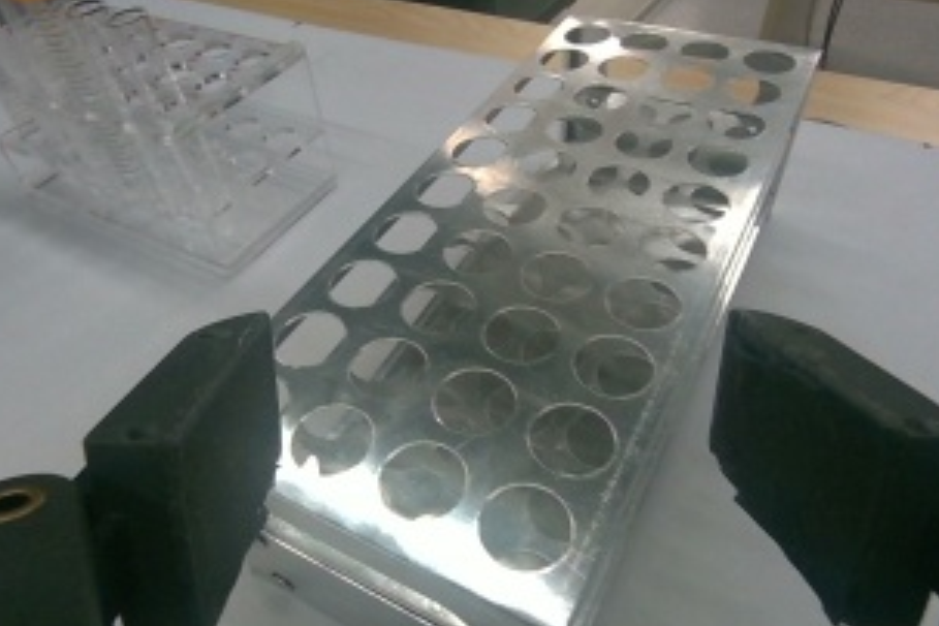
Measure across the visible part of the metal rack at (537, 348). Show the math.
True span ≈ 10.1 cm
Edge pixels: (343, 248), (683, 393)
Span in pixels = √((683 - 343)² + (393 - 248)²) = 370 px
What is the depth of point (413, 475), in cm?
14.4
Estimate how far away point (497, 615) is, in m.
0.128
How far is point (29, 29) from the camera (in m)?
0.269
